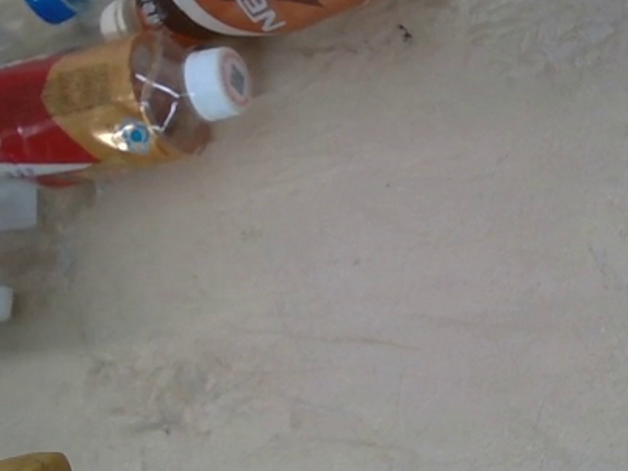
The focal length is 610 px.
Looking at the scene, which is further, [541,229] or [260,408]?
[260,408]

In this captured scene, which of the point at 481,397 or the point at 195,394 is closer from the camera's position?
the point at 481,397

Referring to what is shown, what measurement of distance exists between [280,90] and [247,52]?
2.9 centimetres

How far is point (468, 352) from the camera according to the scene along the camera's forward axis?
0.809 feet

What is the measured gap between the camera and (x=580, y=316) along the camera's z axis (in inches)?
9.05

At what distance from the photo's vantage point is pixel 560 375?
0.23m

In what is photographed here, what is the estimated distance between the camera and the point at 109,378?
12.70 inches

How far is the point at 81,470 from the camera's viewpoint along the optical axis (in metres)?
0.32

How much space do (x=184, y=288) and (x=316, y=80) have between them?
12.1 cm

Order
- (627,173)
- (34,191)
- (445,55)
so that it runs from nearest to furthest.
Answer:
1. (627,173)
2. (445,55)
3. (34,191)

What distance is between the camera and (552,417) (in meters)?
0.23

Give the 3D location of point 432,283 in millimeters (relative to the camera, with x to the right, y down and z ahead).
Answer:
(51, 21, 257)

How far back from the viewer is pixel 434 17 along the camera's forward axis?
276 millimetres

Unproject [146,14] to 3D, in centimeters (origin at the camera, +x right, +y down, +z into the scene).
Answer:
(-7.7, -10.3, 29.9)

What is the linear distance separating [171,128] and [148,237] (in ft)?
0.22

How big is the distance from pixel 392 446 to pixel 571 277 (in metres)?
0.10

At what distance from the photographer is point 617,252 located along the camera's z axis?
0.23 meters

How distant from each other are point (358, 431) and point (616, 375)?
10.9 cm

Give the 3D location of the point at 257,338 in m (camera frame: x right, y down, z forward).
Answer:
(-0.026, 0.048, 0.290)

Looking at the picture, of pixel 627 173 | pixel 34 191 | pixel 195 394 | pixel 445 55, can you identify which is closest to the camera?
pixel 627 173

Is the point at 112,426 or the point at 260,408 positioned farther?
the point at 112,426

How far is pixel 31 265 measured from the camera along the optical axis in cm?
35.7

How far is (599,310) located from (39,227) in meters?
0.30
